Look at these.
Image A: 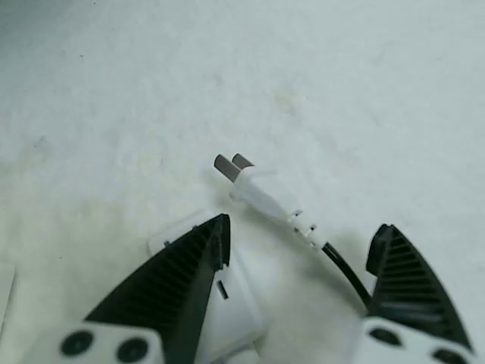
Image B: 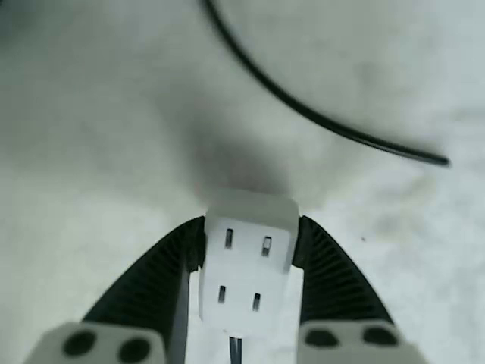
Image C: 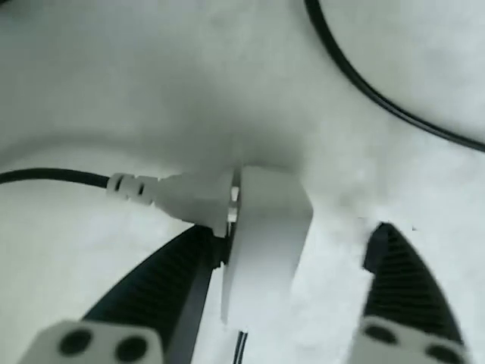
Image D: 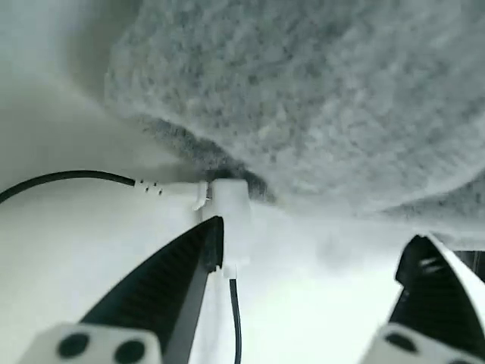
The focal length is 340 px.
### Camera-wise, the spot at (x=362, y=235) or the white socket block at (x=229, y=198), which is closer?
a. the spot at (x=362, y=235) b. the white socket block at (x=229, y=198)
b.

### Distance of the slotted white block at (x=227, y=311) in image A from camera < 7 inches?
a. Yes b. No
a.

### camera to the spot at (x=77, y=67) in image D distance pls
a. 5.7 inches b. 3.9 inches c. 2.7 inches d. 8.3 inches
d.

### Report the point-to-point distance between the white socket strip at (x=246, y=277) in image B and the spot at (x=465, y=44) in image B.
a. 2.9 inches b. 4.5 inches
b.

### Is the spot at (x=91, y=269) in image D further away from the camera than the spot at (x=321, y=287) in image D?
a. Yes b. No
b.

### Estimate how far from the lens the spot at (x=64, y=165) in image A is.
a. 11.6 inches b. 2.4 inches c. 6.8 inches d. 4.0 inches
c.

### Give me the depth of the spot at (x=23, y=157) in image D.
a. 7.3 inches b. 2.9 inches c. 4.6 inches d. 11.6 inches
a.

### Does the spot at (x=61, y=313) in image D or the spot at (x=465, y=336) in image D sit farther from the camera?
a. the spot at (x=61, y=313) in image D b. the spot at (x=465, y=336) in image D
a.

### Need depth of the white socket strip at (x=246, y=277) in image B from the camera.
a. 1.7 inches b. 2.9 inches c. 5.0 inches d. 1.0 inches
c.

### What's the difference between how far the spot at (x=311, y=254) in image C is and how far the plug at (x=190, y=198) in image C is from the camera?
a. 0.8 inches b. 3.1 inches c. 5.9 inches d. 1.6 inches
d.

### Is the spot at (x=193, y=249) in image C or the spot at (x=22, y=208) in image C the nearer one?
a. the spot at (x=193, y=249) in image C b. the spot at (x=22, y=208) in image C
a.

